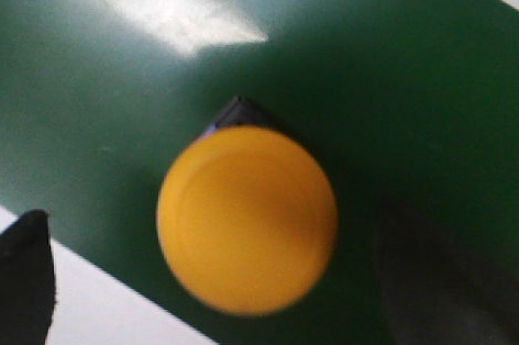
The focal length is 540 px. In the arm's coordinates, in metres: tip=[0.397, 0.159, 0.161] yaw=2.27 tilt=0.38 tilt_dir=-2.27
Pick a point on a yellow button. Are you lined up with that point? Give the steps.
Yellow button: pixel (247, 213)
Going straight down, the gripper lands at: (218, 246)
Offset right in the image ≈ 0.007 m
Offset up in the image ≈ 0.008 m
Image right, in the arm's axes = (cos(yaw), sin(yaw)) = (cos(2.27), sin(2.27)) = (-0.644, 0.765)
Image up, in the arm's axes = (-sin(yaw), cos(yaw)) = (-0.765, -0.644)
Move = offset right * image right + offset up * image up = 0.007 * (-0.644, 0.765) + 0.008 * (-0.765, -0.644) = (-0.011, 0.000) m
Goal = tip + move = (0.397, 0.159) + (-0.011, 0.000) = (0.386, 0.159) m
Length of the move = sqrt((-0.011)^2 + 0.000^2) = 0.011 m
Lined up (within 0.02 m)? 0.011 < 0.02, so yes
